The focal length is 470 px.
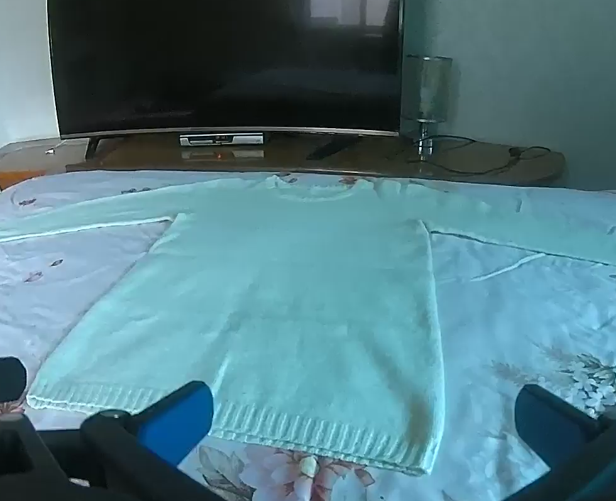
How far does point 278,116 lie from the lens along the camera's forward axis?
4.276 feet

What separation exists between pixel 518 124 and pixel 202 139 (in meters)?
1.00

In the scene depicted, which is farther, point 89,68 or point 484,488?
point 89,68

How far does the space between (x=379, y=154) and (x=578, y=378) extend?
0.98 m

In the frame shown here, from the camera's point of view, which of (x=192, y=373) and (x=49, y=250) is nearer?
(x=192, y=373)

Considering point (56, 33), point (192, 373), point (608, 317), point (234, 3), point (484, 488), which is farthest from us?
point (56, 33)

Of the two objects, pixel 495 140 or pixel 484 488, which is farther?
pixel 495 140

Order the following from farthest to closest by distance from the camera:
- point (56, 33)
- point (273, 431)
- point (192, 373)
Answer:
1. point (56, 33)
2. point (192, 373)
3. point (273, 431)

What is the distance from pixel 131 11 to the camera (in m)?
1.25

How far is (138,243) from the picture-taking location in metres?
0.64

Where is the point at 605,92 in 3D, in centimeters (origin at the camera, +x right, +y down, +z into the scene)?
(93.5, -53.5, 122.5)

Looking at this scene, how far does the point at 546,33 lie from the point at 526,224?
93.8 centimetres

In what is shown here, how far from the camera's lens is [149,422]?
102 millimetres

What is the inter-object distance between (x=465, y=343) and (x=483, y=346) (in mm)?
18

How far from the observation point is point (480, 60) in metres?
1.31

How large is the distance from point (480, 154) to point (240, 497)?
122.5cm

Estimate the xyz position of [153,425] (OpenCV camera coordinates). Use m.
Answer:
(-0.038, 0.041, 0.102)

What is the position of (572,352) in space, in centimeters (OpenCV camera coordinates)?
(26.1, 10.0, 40.2)

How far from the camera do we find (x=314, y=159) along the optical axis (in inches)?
48.73

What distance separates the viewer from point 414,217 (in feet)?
2.24

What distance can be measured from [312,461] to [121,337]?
24.4cm

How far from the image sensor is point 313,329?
45.1 cm

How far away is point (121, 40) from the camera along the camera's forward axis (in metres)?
1.30
